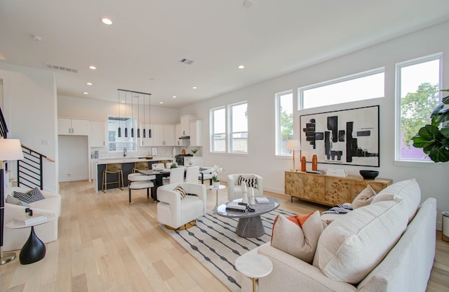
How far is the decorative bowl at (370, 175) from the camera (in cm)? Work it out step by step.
Edges: (359, 173), (378, 173)
True size ~ 34.0 cm
Size in pixels = 378 - 359 = 19 px
Focal length ~ 200 px
Depth = focal length * true size / size in pixels = 200 * 34.0 / 19 = 357.9 cm
